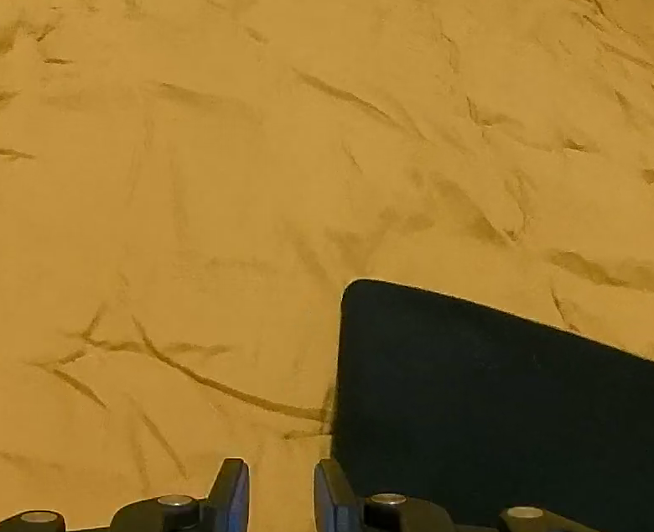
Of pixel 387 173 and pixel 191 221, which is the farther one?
pixel 387 173

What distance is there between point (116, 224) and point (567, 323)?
24.4cm

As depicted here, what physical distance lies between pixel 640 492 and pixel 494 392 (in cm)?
8.1

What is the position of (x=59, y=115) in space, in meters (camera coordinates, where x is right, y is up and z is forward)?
(-0.152, 0.089, 0.330)

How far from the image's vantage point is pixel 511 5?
2.718 ft

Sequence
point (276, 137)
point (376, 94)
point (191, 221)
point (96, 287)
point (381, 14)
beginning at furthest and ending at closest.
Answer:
1. point (381, 14)
2. point (376, 94)
3. point (276, 137)
4. point (191, 221)
5. point (96, 287)

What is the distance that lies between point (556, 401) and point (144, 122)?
264mm

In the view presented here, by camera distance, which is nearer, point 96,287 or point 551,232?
point 96,287

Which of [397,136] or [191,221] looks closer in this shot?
[191,221]

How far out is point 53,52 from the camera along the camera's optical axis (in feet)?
1.242

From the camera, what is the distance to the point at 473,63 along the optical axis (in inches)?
23.10

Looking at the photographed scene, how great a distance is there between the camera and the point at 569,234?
0.400m

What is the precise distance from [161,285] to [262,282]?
0.153 ft

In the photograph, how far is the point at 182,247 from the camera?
28.2cm

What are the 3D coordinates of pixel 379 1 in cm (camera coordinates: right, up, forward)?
(6.1, 29.5, 65.3)

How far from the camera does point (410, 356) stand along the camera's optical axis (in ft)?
0.866

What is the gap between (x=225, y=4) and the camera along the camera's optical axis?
1.681ft

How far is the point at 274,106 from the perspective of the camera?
1.304ft

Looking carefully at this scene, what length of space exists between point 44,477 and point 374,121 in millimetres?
321

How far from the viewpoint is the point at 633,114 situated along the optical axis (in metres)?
0.643

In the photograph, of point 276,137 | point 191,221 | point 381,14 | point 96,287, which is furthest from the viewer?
point 381,14

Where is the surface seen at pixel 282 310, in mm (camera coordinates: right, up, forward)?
(-19, -19, 273)

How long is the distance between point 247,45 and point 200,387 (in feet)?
1.021
